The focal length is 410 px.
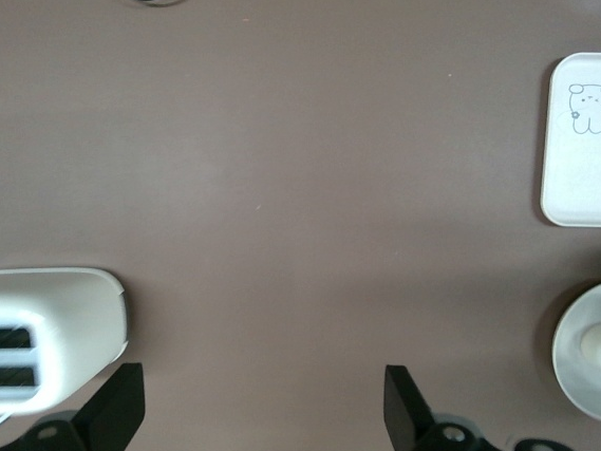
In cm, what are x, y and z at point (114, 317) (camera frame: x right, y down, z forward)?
(-24.0, 11.9, 51.8)

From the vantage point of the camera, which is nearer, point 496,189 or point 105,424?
point 105,424

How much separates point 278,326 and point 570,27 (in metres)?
0.548

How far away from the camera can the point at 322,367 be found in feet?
1.864

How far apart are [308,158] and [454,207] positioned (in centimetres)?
20.6

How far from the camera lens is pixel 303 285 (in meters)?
0.561

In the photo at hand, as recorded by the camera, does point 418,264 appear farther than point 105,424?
Yes

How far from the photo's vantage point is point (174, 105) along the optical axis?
0.544m

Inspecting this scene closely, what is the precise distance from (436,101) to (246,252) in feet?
1.058

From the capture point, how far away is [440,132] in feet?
1.796

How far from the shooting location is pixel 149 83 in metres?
0.542

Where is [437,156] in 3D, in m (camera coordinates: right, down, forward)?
(0.182, -0.091, 0.549)

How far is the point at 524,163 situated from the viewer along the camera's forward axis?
55.0 centimetres

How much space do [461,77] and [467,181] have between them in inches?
5.33

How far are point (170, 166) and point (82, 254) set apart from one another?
0.175 meters

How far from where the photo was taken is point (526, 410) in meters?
0.574

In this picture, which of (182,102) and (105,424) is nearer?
(105,424)

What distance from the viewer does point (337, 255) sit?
21.96 inches

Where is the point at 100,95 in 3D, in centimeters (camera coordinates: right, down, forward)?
(-26.8, -17.4, 54.3)

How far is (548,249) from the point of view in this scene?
1.832 feet

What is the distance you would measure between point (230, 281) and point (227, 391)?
0.158m
